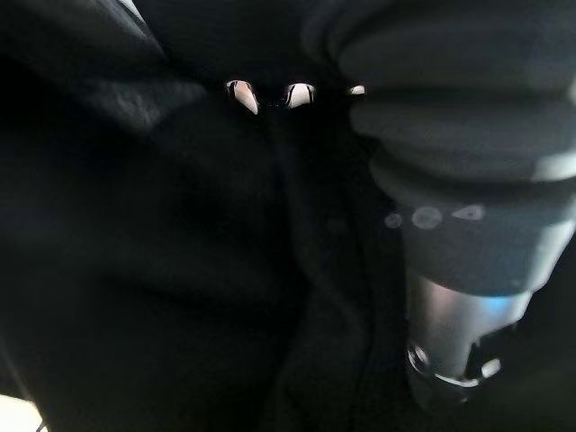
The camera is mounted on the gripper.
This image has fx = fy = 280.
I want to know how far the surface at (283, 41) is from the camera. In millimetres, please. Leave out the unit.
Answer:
66
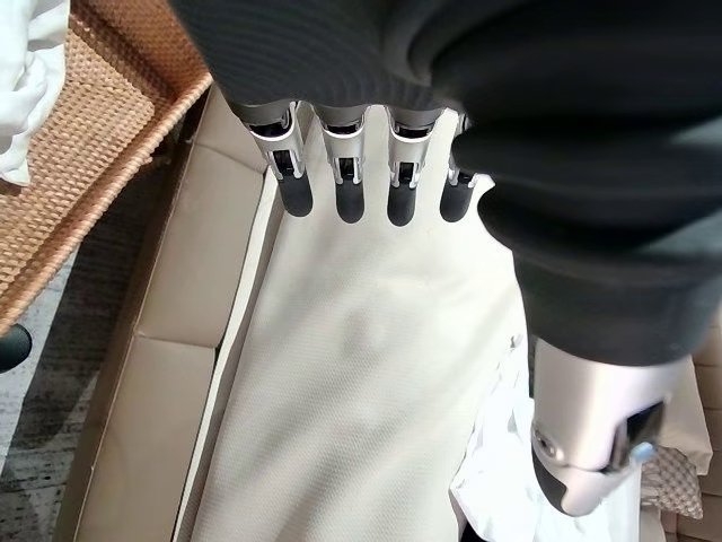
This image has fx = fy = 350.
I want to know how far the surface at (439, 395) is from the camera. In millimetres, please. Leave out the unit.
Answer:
348
